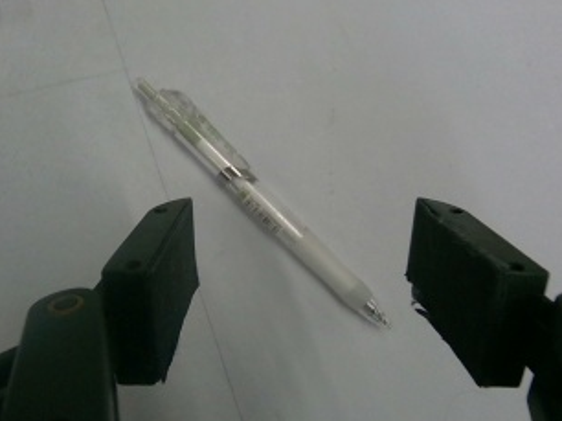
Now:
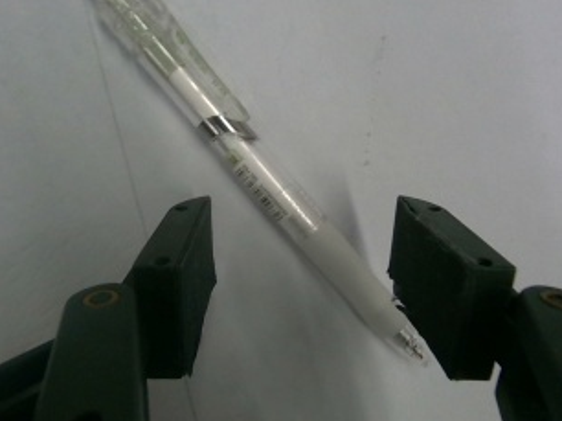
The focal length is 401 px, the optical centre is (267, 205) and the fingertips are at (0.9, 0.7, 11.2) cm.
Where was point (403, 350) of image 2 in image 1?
[370, 317]
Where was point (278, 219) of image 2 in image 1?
[275, 232]
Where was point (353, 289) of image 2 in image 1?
[331, 277]
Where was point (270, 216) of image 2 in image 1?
[270, 231]
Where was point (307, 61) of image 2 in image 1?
[285, 128]
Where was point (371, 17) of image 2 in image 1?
[324, 97]
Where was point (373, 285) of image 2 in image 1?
[344, 274]
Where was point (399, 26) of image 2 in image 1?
[343, 102]
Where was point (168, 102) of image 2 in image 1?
[196, 161]
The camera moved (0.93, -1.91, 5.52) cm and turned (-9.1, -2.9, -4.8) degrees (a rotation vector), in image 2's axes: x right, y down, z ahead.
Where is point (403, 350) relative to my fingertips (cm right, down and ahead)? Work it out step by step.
Match in image 1: (370, 317)
Lens distortion: small
Without the rotation = (370, 317) rotated by (9.1, 2.9, 4.8) degrees = (381, 261)
Disparity in y = 261 - 350 = -89 px
Pixels from centre = 261 - 205 = 56 px
Depth = (focal length × move down - pixels from centre × move ahead) / disparity = (401 × (-1.91) - 56 × 5.52) / (-89) = (-765.91 - 309.12) / (-89) = -1075.03 / (-89) = 12.1 cm
Right of the camera = (x - centre x) × depth / focal length = (403 - 267) × 12.1 / 401 = 4.1 cm
Down from the camera = (y - centre y) × depth / focal length = (350 - 205) × 12.1 / 401 = 4.4 cm
From the fingertips = (right, down, depth) - fingertips = (4.1, 4.4, 12.1) - (0.9, 0.7, 11.2) = (3.2, 3.7, 0.9) cm
Between the fingers? no
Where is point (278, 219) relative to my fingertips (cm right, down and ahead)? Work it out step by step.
Match in image 1: (275, 232)
Lens distortion: small
Without the rotation = (275, 232) rotated by (9.1, 2.9, 4.8) degrees = (296, 170)
Disparity in y = 170 - 219 = -49 px
Pixels from centre = 170 - 205 = -35 px
Depth = (focal length × move down - pixels from centre × move ahead) / disparity = (401 × (-1.91) - (-35) × 5.52) / (-49) = (-765.91 - (-193.2)) / (-49) = -572.71 / (-49) = 11.7 cm
Right of the camera = (x - centre x) × depth / focal length = (278 - 267) × 11.7 / 401 = 0.3 cm
Down from the camera = (y - centre y) × depth / focal length = (219 - 205) × 11.7 / 401 = 0.4 cm
From the fingertips = (right, down, depth) - fingertips = (0.3, 0.4, 11.7) - (0.9, 0.7, 11.2) = (-0.6, -0.3, 0.5) cm
Between the fingers? maybe
